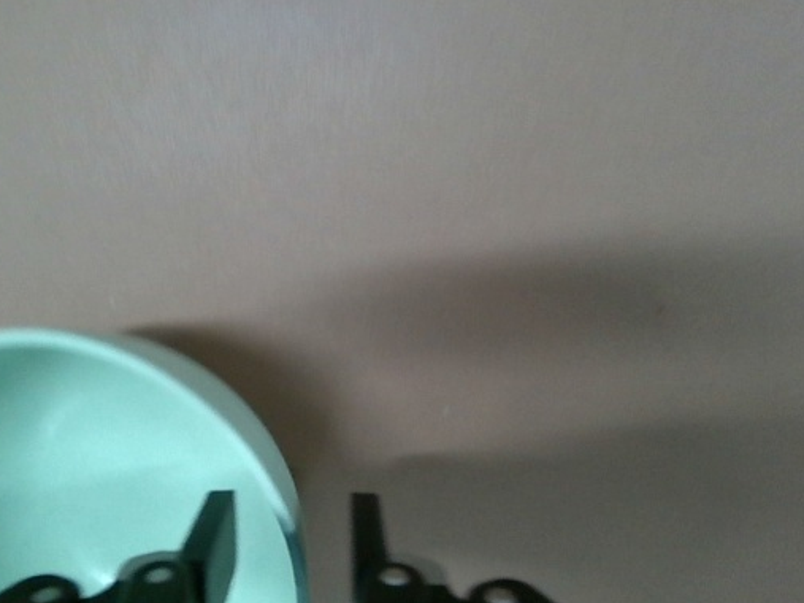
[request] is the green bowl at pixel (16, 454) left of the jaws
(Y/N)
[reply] Y
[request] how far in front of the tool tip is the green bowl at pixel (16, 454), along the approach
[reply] 47mm from the fingertips.
